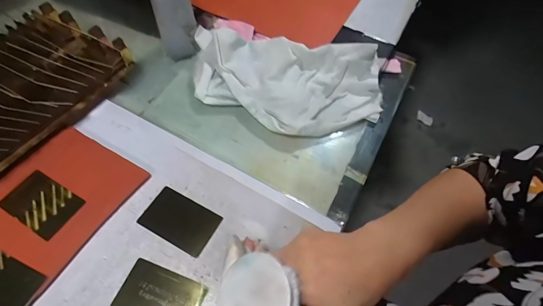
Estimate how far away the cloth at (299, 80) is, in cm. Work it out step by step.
Opposite edges: (193, 75), (382, 95)
Physical span ≈ 27.7 cm
Span in the image = √((382 − 193)² + (95 − 75)²) = 190 px
Focal length ≈ 310 px
Depth = focal length × physical span / span in the image = 310 × 27.7 / 190 = 45.2 cm
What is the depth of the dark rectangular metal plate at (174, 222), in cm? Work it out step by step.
Opposite edges: (151, 203), (209, 239)
Physical span ≈ 7.9 cm
Span in the image = √((209 − 151)² + (239 − 203)²) = 68 px
Depth = focal length × physical span / span in the image = 310 × 7.9 / 68 = 36.0 cm
